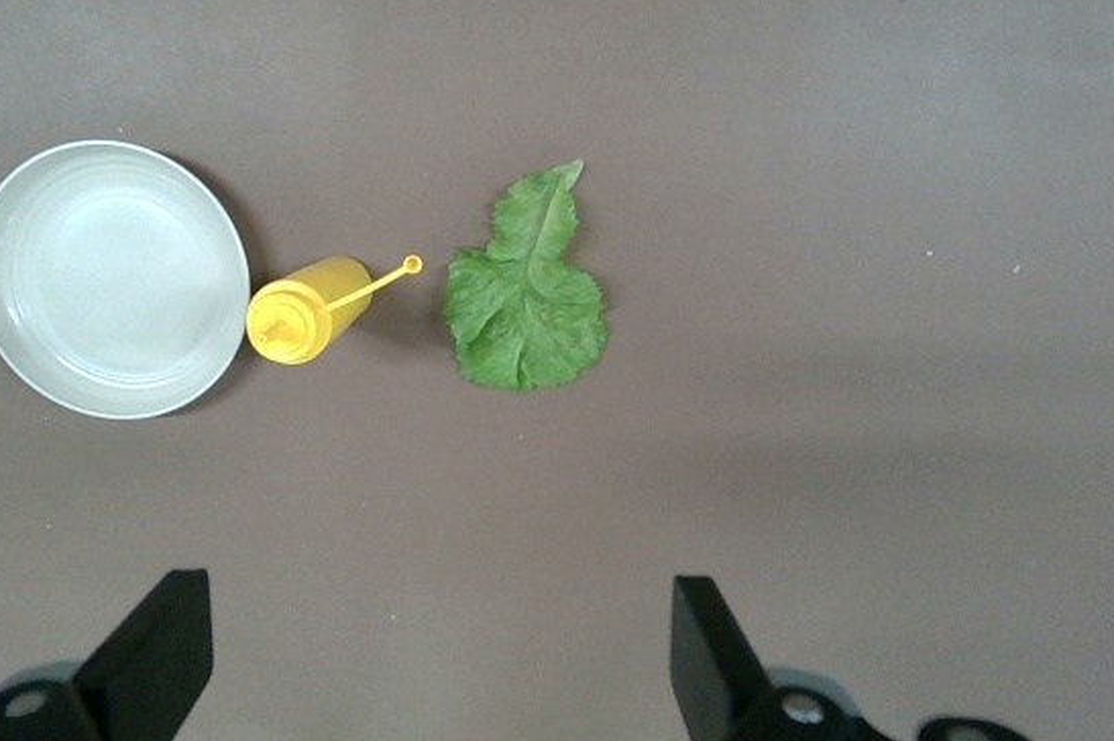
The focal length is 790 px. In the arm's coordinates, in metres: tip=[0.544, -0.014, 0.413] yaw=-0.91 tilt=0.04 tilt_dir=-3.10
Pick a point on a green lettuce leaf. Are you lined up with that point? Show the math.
Green lettuce leaf: at (524, 312)
Where the gripper would land: (492, 307)
Offset right in the picture ≈ 0.022 m
Offset up in the picture ≈ -0.003 m
Picture right, in the arm's axes = (cos(yaw), sin(yaw)) = (cos(-0.91), sin(-0.91)) = (0.614, -0.790)
Picture up, in the arm's axes = (-sin(yaw), cos(yaw)) = (0.790, 0.614)
Move = offset right × picture right + offset up × picture up = 0.022 × (0.614, -0.790) + (-0.003) × (0.790, 0.614) = (0.011, -0.019) m
New position = tip + move = (0.544, -0.014) + (0.011, -0.019) = (0.555, -0.033) m
Distance to move = √(0.011² + (-0.019)²) = 0.022 m
Lined up (within 0.02 m)? 0.022 ≥ 0.02, so no
